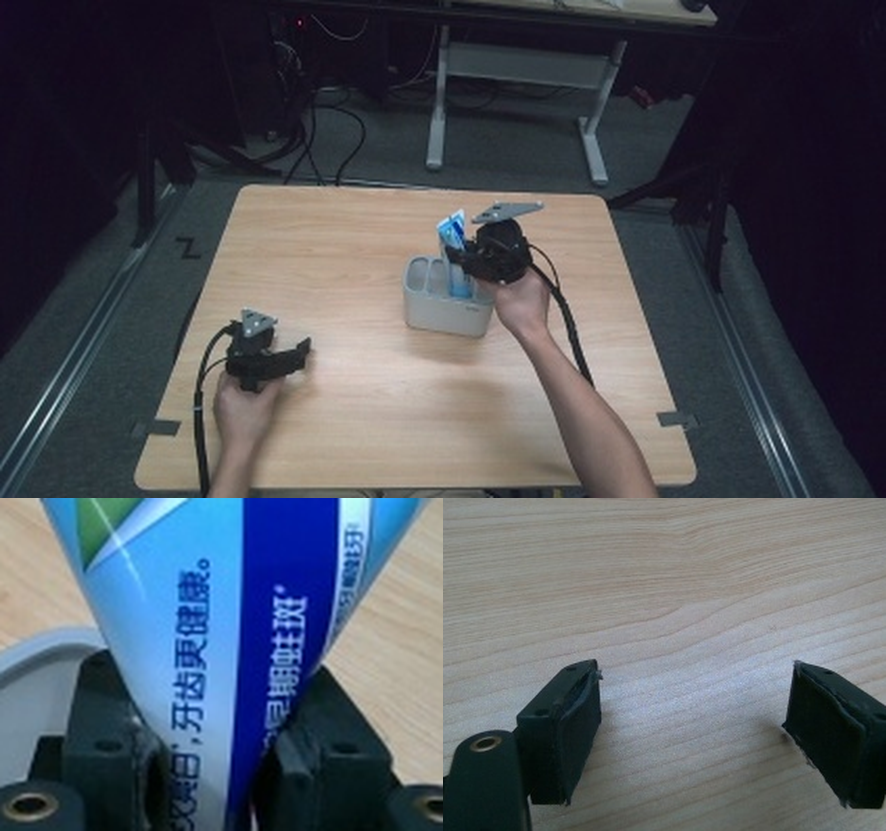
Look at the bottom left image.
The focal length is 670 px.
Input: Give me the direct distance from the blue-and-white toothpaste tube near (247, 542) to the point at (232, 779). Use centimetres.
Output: 3.1 cm
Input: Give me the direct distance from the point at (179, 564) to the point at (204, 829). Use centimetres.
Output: 3.6 cm
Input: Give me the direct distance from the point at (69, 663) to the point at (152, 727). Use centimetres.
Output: 9.7 cm
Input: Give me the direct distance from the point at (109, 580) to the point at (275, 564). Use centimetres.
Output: 2.0 cm
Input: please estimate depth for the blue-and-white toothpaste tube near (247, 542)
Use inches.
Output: 3.1 in
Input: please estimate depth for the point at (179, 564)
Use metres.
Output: 0.079 m
